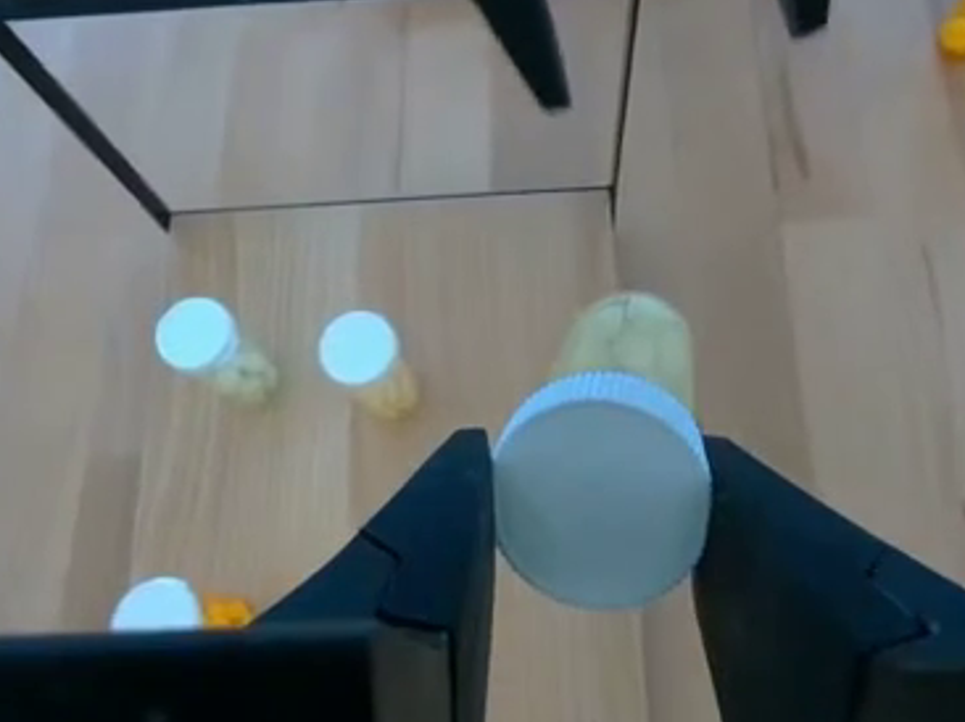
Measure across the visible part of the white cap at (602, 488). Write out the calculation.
Actual size: about 2.8 cm
Edges: (602, 372), (602, 607)
Size in pixels = 607 - 372 = 235 px
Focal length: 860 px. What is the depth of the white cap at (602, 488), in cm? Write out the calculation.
Distance = focal length * actual size / size in pixels = 860 * 2.8 / 235 = 10.2 cm
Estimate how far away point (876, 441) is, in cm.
38.0
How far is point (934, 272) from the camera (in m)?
0.408
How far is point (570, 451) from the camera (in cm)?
9.7
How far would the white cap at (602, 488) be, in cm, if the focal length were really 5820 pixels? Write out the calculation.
Distance = focal length * actual size / size in pixels = 5820 * 2.8 / 235 = 69.3 cm
